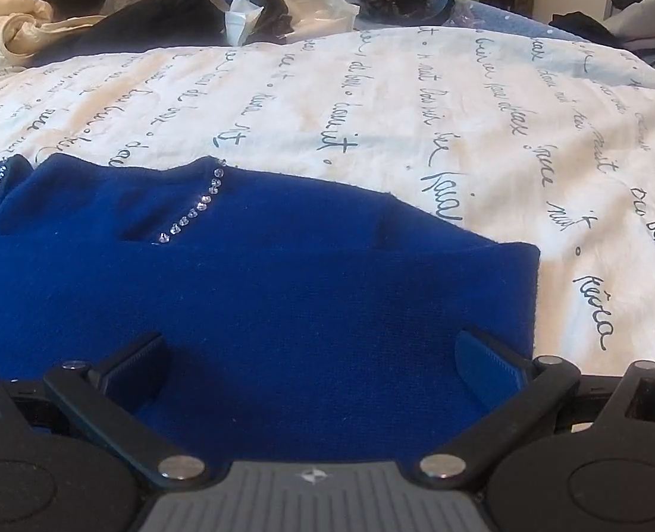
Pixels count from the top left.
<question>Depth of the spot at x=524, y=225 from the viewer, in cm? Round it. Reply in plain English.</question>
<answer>About 20 cm.</answer>
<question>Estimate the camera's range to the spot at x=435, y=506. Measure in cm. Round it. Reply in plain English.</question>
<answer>The camera is 5 cm from the spot at x=435, y=506.</answer>
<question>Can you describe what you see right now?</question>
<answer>I see a folded blue garment with a line of shiny studs between my gripper's fingers, lying on a white cloth printed with handwriting-style words, with other fabrics and items behind it.</answer>
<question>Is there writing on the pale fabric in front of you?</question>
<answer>Yes, there is.</answer>
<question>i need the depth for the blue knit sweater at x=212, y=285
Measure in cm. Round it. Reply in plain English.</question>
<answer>Its depth is about 17 cm.</answer>
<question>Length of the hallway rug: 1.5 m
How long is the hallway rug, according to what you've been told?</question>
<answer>The hallway rug is 1.5 m long.</answer>
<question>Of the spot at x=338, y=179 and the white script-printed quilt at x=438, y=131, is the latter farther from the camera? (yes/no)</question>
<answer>Yes.</answer>
